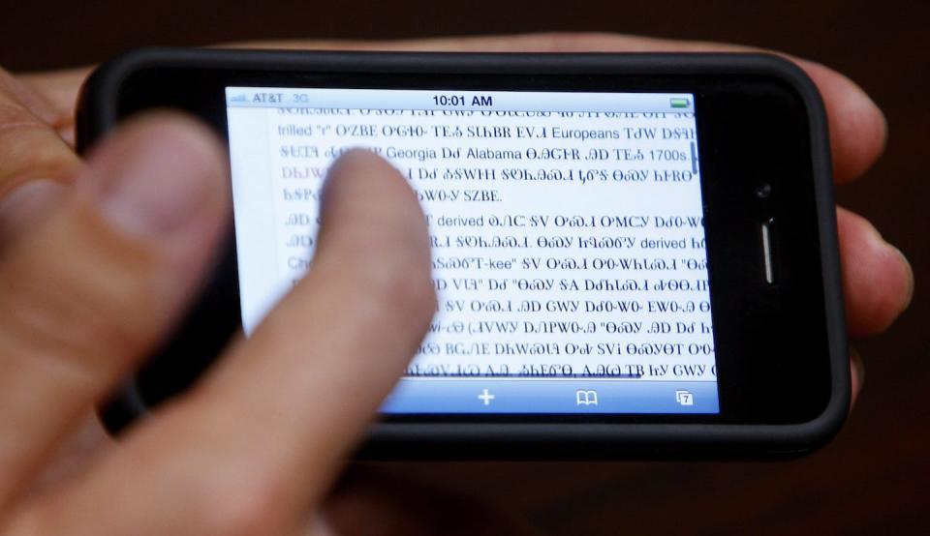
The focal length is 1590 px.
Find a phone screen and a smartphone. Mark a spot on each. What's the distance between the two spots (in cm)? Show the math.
Phone screen: at (505, 238), depth ~ 24.6 cm
Smartphone: at (537, 241), depth ~ 24.7 cm
Offset in the image plane ~ 0.5 cm
Depth offset = 24.7 - 24.6 = 0.1 cm
Total distance = sqrt(offset in the image plane**2 + depth offset**2) = sqrt(0.5**2 + 0.1**2) = 0.5 cm
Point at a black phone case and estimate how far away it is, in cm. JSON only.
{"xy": [536, 431], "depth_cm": 24.1}
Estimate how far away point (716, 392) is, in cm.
24.8
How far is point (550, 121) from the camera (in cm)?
25.1
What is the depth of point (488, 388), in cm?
24.3
